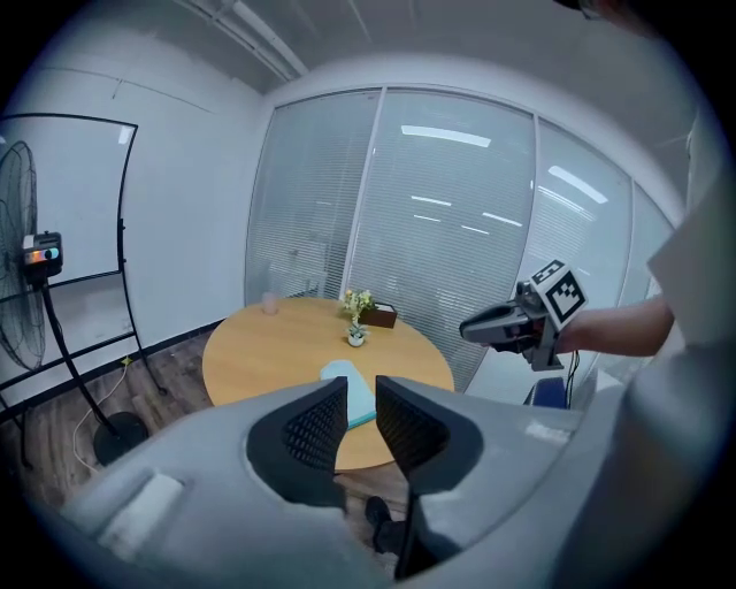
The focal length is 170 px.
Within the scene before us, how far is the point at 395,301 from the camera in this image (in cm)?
121.6

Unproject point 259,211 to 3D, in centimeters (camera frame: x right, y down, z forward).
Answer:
(-102.4, -78.7, 142.5)

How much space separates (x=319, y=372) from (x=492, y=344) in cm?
49.6

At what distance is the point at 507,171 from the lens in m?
0.812

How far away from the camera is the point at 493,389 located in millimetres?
1074

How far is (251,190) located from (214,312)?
1.366 metres

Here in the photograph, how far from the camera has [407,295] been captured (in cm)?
118.1

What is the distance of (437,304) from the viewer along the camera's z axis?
113.4cm

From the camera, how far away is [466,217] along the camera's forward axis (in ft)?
3.176

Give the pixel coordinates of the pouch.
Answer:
(337, 369)

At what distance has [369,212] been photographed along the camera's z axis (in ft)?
3.723

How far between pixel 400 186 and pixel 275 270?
49.67 inches

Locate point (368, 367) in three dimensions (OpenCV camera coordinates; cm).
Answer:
(0.9, 27.7, 61.2)

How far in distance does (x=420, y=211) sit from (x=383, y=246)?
0.341 m

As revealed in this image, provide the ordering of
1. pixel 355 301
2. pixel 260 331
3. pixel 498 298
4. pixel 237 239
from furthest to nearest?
1. pixel 237 239
2. pixel 498 298
3. pixel 355 301
4. pixel 260 331

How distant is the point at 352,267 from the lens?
125.3 cm

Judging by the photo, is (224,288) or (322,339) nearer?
(322,339)

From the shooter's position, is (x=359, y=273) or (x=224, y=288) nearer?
(x=359, y=273)
